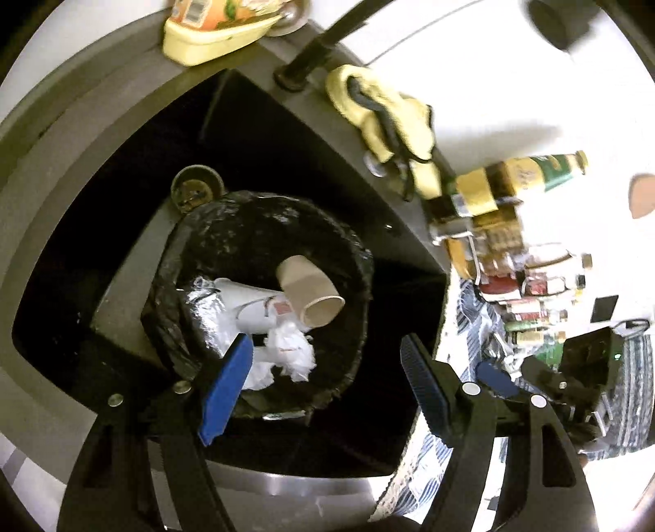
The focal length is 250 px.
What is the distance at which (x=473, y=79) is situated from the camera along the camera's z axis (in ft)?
0.697

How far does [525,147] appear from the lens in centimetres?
25.3

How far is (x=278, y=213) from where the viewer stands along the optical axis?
29.9 cm

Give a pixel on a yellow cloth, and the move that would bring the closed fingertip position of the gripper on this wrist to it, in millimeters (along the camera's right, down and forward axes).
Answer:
[389, 119], offset (72, -218, 125)

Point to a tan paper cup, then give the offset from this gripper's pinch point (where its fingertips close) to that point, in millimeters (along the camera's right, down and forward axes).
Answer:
(307, 290), offset (-26, -14, 173)

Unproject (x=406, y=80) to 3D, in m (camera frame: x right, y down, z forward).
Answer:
(0.105, -0.260, 0.257)

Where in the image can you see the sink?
(102, 213)

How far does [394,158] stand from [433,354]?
26.1cm

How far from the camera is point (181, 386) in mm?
73

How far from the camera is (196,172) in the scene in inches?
11.85

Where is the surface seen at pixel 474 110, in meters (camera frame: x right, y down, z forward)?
(0.200, -0.224, 0.252)

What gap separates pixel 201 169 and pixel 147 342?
0.245 metres

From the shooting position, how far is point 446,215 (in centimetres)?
33.6

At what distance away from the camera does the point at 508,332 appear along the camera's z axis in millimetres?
600

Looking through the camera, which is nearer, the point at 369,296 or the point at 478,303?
the point at 369,296

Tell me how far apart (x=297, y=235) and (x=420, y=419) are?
29.7cm

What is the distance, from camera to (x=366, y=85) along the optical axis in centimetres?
23.8

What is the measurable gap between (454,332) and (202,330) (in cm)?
35.0

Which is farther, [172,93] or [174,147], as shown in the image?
[174,147]

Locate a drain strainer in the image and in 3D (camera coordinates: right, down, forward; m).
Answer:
(196, 190), at (-0.193, -0.121, 0.319)

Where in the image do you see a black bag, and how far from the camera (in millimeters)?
(356, 295), 328 millimeters

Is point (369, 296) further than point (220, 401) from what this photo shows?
Yes
